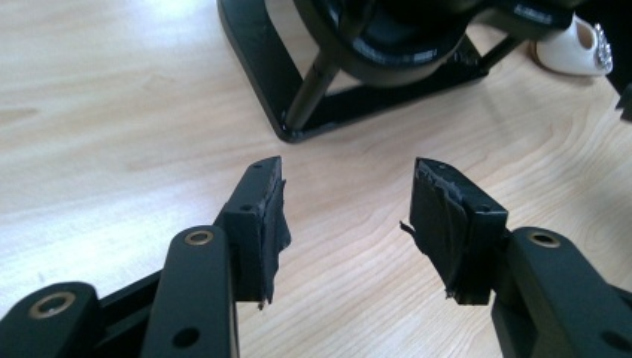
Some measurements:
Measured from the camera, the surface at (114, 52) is 22.8 cm away.
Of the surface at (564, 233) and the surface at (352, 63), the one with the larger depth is the surface at (564, 233).
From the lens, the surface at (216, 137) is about 23.3 cm away.
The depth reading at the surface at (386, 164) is 27.9 cm.
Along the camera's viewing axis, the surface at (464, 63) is 35.2 cm out.
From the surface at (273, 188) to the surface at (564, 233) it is 35.9 cm.
